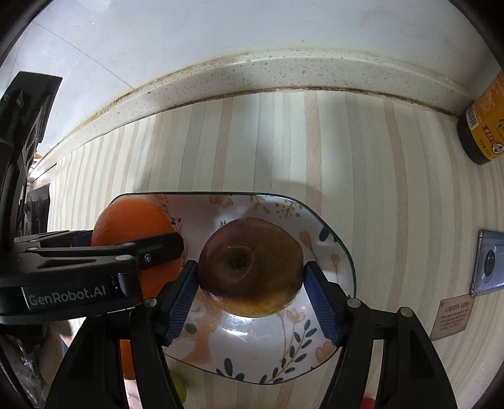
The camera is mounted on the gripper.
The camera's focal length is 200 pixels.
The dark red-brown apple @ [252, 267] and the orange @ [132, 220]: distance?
Approximately 0.089 m.
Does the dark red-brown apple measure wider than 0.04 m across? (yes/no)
Yes.
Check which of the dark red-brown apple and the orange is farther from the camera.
The orange.
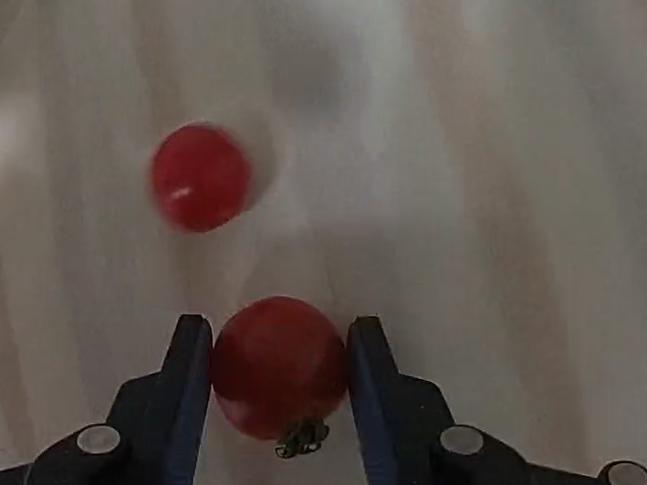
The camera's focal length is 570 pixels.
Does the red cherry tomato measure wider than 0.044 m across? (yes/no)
No.
